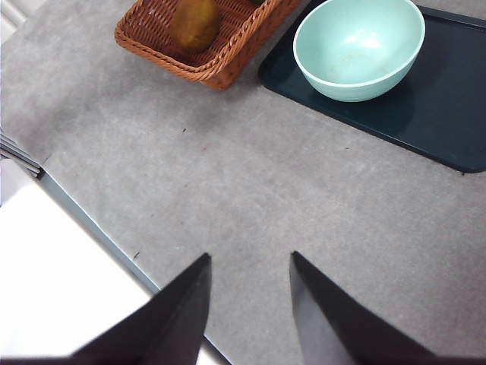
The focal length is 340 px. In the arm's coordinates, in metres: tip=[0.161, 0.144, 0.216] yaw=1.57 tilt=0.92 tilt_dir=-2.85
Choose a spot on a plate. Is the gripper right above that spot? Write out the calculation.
Plate: at (440, 114)
Spot straight below the gripper: (330, 325)
Gap right in the image ~ 0.124 m
Gap up in the image ~ 0.184 m
Image right, in the arm's axes = (cos(yaw), sin(yaw)) = (cos(1.57), sin(1.57)) = (0.001, 1.000)
Image up, in the arm's axes = (-sin(yaw), cos(yaw)) = (-1.000, 0.001)
Move = gap right * image right + gap up * image up = 0.124 * (0.001, 1.000) + 0.184 * (-1.000, 0.001) = (-0.184, 0.124) m
New position = tip + move = (0.161, 0.144) + (-0.184, 0.124) = (-0.023, 0.268) m
Distance to move = sqrt((-0.184)**2 + 0.124**2) = 0.222 m
Lined up (within 0.02 m)? 0.222 >= 0.02, so no
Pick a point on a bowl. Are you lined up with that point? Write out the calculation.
Bowl: at (358, 45)
Spot straight below the gripper: (330, 325)
Gap right in the image ~ 0.064 m
Gap up in the image ~ 0.291 m
Image right, in the arm's axes = (cos(yaw), sin(yaw)) = (cos(1.57), sin(1.57)) = (0.001, 1.000)
Image up, in the arm's axes = (-sin(yaw), cos(yaw)) = (-1.000, 0.001)
Move = gap right * image right + gap up * image up = 0.064 * (0.001, 1.000) + 0.291 * (-1.000, 0.001) = (-0.291, 0.064) m
New position = tip + move = (0.161, 0.144) + (-0.291, 0.064) = (-0.130, 0.208) m
Distance to move = sqrt((-0.291)**2 + 0.064**2) = 0.298 m
Lined up (within 0.02 m)? 0.298 >= 0.02, so no
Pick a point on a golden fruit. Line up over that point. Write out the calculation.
Golden fruit: at (196, 23)
Spot straight below the gripper: (330, 325)
Gap right in the image ~ -0.123 m
Gap up in the image ~ 0.349 m
Image right, in the arm's axes = (cos(yaw), sin(yaw)) = (cos(1.57), sin(1.57)) = (0.001, 1.000)
Image up, in the arm's axes = (-sin(yaw), cos(yaw)) = (-1.000, 0.001)
Move = gap right * image right + gap up * image up = -0.123 * (0.001, 1.000) + 0.349 * (-1.000, 0.001) = (-0.349, -0.123) m
New position = tip + move = (0.161, 0.144) + (-0.349, -0.123) = (-0.188, 0.021) m
Distance to move = sqrt((-0.349)**2 + (-0.123)**2) = 0.370 m
Lined up to begin with (within 0.02 m)? 0.370 >= 0.02, so no
